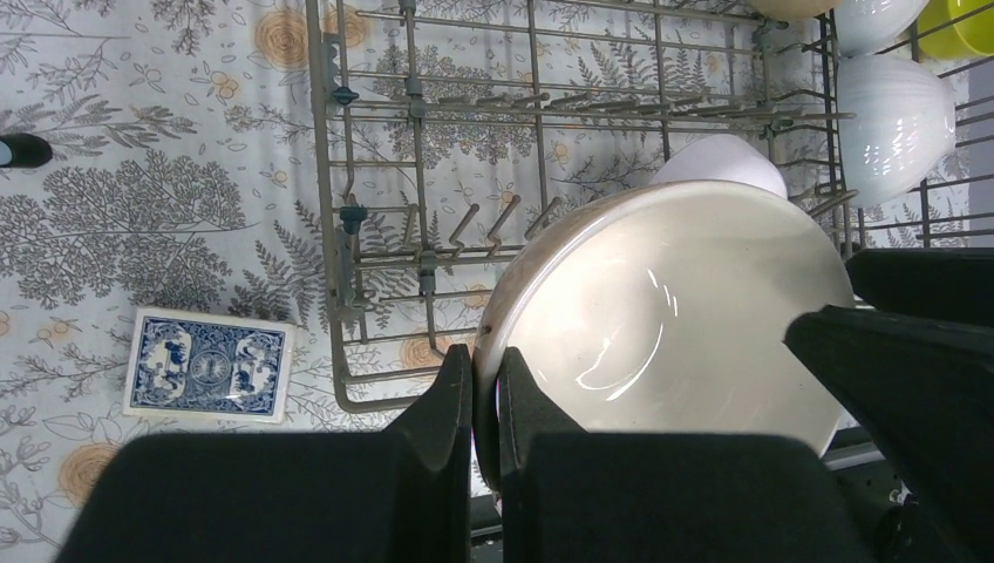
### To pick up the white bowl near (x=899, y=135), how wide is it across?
approximately 8.9 centimeters

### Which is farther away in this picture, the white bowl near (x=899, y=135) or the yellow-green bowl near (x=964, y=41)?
the yellow-green bowl

